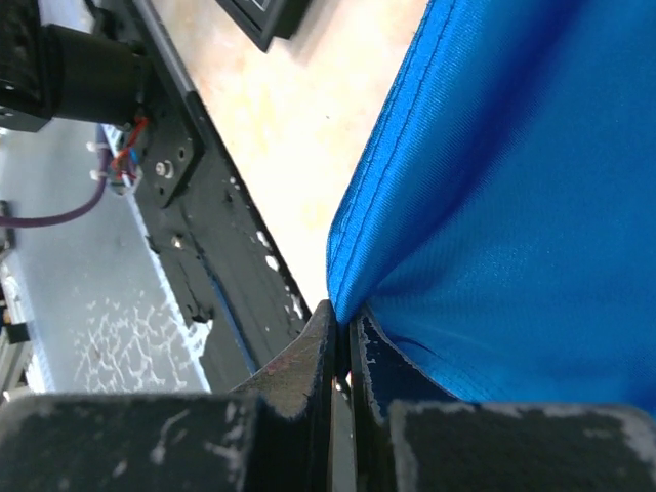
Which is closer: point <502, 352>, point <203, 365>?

point <502, 352>

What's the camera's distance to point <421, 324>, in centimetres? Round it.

roughly 19 centimetres

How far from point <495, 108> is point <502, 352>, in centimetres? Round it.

roughly 10 centimetres

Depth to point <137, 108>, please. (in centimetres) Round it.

roughly 35 centimetres

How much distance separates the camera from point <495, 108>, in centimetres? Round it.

roughly 15 centimetres

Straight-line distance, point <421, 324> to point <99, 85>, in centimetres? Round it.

roughly 28 centimetres

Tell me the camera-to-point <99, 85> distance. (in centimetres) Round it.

roughly 32 centimetres

